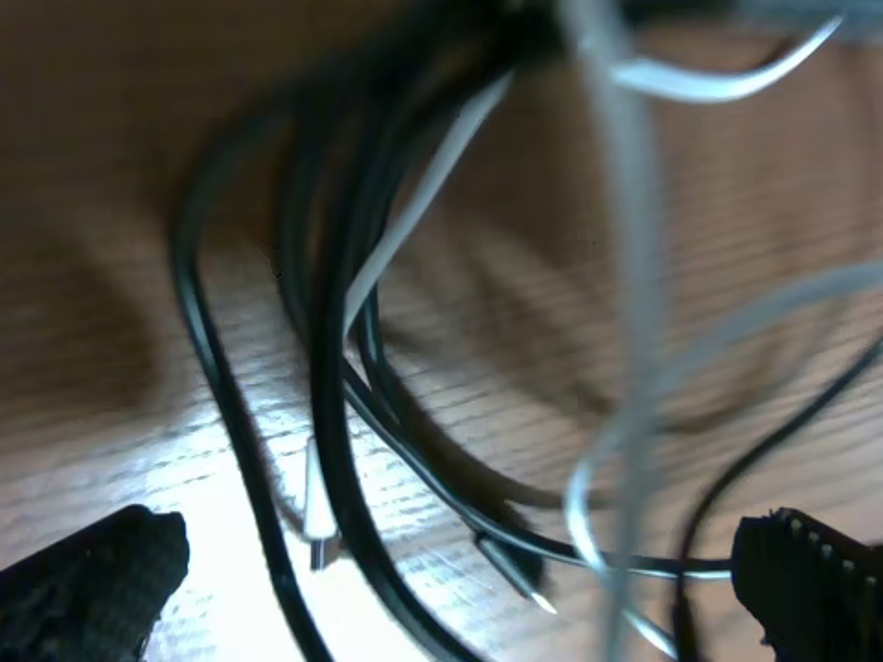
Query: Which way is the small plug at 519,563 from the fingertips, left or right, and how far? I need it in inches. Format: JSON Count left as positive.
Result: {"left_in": -0.6}
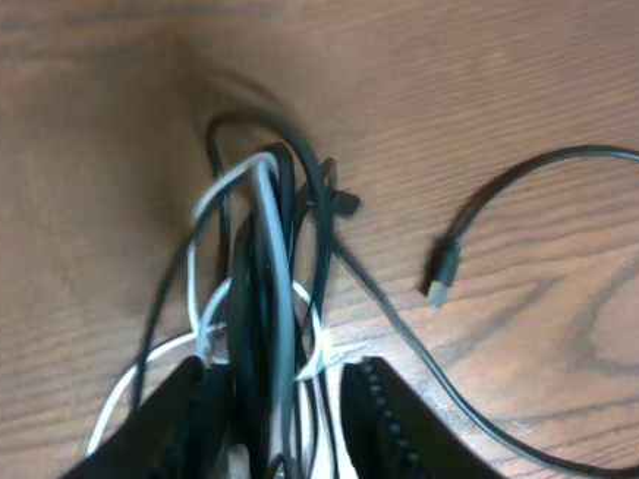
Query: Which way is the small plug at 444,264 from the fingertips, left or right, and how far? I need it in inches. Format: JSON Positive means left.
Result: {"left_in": -3.3}
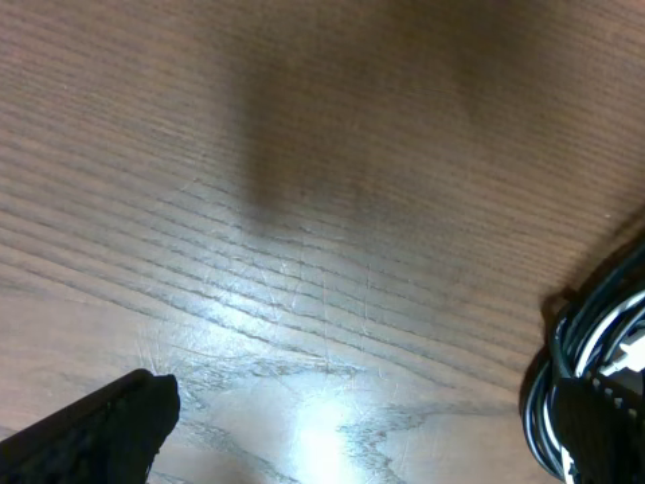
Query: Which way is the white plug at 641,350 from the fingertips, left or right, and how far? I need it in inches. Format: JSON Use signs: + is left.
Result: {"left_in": -4.7}
